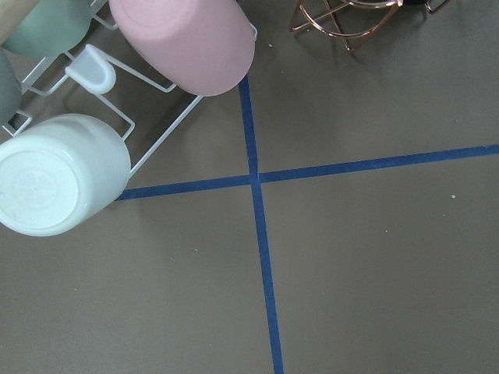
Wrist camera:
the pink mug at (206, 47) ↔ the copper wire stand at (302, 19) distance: 171 millimetres
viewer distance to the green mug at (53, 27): 245 millimetres
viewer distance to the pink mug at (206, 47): 219 millimetres
